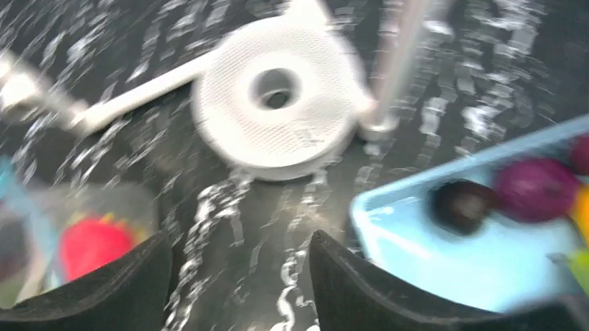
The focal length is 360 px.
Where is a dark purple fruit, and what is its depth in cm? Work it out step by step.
Location: (463, 199)
Edges: (453, 231), (470, 181)
Size in the image = sqrt((470 - 453)**2 + (231 - 181)**2) = 53 px
Actual size ~ 5.6 cm
Depth = focal length * actual size / size in the image = 360 * 5.6 / 53 = 38.0 cm
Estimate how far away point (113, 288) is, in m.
0.084
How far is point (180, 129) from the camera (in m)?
0.519
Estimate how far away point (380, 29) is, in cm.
49.1
